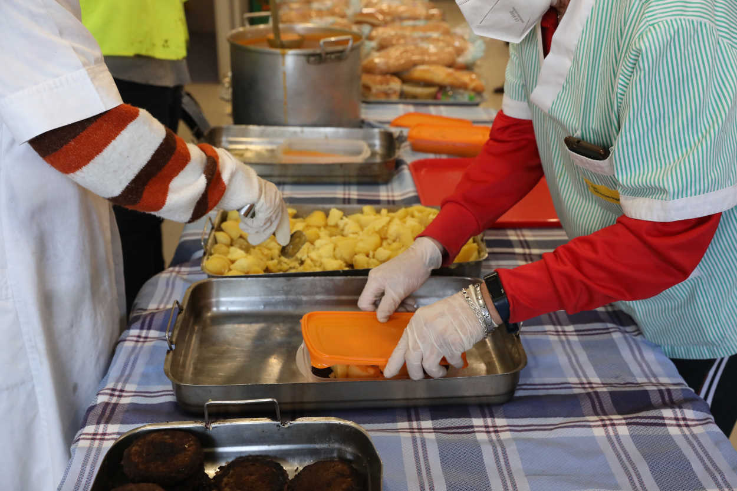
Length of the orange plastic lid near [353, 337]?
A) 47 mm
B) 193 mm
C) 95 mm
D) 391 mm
B) 193 mm
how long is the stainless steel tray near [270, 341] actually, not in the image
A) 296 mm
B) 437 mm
B) 437 mm
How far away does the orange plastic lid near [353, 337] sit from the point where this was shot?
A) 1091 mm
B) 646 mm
A) 1091 mm
